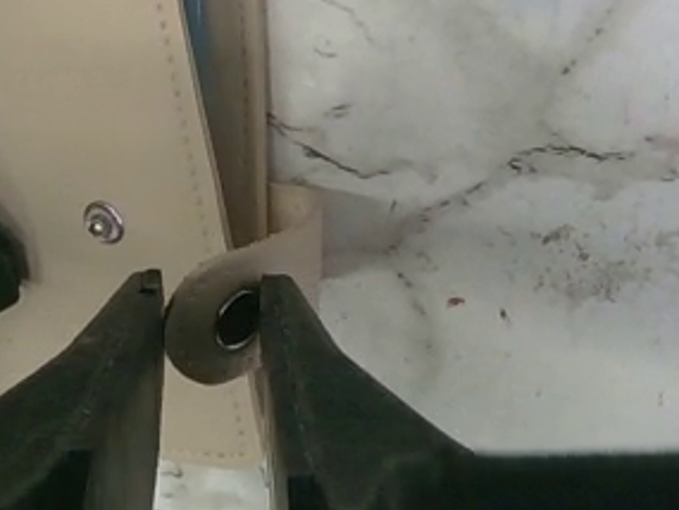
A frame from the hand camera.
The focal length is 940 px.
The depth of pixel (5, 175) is 178 millimetres.
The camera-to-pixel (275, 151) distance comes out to 177 millimetres.
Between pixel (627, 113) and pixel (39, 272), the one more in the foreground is pixel (627, 113).
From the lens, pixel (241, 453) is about 187 millimetres away.
